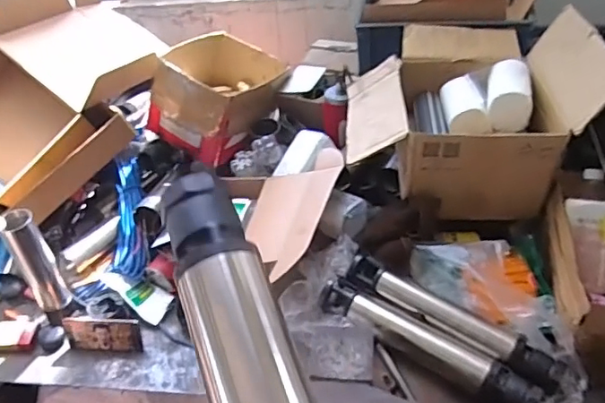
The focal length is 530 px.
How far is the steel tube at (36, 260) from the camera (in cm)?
109.7
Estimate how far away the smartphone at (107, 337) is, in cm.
110.3
